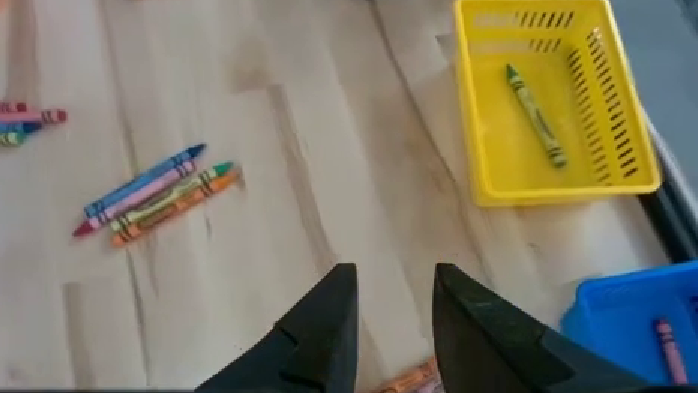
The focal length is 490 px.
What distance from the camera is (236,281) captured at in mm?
325

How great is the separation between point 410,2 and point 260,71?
140 millimetres

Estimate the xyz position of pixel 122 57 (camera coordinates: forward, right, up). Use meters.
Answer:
(0.388, -0.177, 0.108)

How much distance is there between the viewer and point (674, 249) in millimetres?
329

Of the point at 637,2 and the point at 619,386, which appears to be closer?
the point at 619,386

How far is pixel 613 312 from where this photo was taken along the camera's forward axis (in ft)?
1.040

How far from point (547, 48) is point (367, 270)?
0.227m

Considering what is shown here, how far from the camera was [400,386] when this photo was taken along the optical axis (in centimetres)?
29.8

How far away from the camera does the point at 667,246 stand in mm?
335

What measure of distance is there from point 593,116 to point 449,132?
0.104 meters

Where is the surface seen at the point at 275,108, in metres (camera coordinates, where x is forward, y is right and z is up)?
(0.373, -0.055, 0.066)

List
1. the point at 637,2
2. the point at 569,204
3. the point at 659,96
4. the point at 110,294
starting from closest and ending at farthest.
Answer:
the point at 110,294 < the point at 569,204 < the point at 659,96 < the point at 637,2

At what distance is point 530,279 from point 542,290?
0.010 meters

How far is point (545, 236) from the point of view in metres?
0.340

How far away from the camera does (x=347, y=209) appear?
34.5 cm

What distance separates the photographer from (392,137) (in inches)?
14.41

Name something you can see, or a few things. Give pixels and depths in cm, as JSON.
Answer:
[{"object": "blue bin", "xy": [686, 335], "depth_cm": 31.2}, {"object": "yellow bin", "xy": [551, 92], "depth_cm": 37.9}, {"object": "green crayon", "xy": [536, 119], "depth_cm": 36.2}]

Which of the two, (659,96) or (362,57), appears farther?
(659,96)
